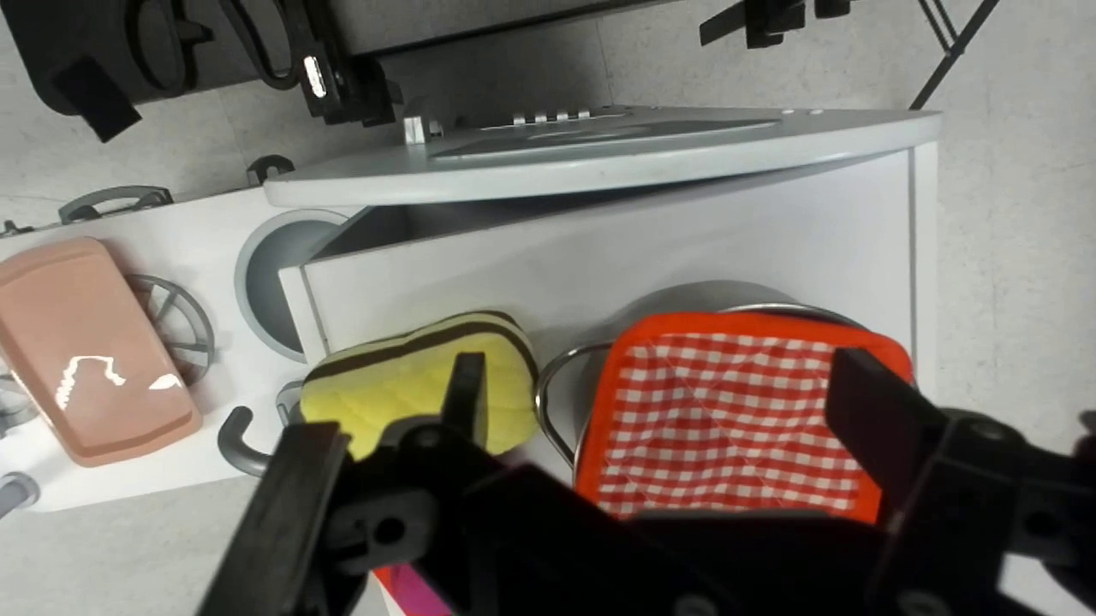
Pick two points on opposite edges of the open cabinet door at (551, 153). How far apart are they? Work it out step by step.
Real size ≈ 24.1 cm
Edge pixels: (269, 179), (940, 118)
Apparent size = sqrt((940 - 269)^2 + (179 - 118)^2) = 674 px
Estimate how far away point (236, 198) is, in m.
0.63
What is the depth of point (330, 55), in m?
0.31
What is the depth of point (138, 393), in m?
0.65
